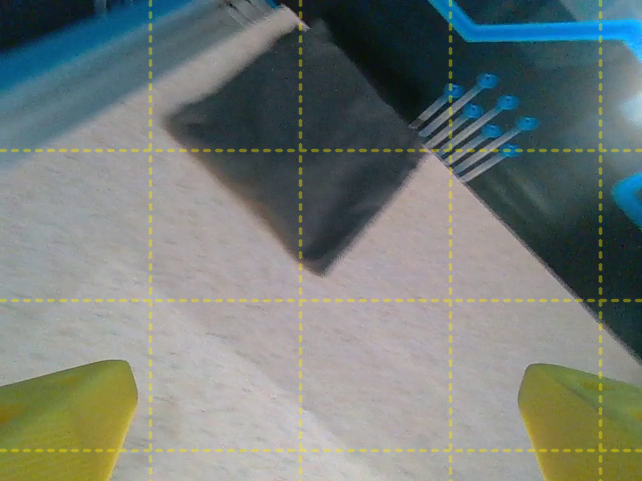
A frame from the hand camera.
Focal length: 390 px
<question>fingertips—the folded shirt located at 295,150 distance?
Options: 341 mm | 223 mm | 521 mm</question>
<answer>341 mm</answer>
